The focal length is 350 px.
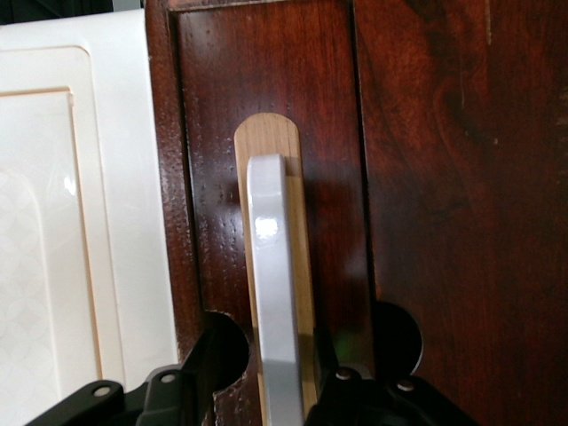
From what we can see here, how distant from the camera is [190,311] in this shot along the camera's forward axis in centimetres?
16.5

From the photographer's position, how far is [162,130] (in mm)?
158

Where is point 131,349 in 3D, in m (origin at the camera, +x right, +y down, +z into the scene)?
(-0.076, 0.065, 0.169)

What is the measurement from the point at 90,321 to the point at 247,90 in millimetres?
135

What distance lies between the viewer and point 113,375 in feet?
0.56

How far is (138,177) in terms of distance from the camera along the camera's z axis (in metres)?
0.16

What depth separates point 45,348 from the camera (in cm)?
17.2

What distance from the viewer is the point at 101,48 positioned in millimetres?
158

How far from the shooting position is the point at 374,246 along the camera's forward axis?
0.511 feet

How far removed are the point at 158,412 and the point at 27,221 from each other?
5.16 inches

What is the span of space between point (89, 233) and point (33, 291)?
42mm

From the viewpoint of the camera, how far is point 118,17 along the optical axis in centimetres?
15.7

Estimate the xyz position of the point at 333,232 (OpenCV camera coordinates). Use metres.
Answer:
(0.021, 0.006, 0.156)

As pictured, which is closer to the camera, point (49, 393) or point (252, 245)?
point (252, 245)

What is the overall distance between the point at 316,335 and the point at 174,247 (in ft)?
0.25

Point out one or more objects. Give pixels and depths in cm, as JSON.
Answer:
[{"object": "handle", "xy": [273, 293], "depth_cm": 12.8}]

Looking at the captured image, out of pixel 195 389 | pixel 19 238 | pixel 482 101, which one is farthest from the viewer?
pixel 19 238
